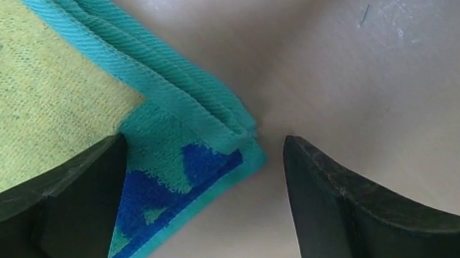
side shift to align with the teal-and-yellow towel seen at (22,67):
6.5 cm left
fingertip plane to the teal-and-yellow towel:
1.6 cm
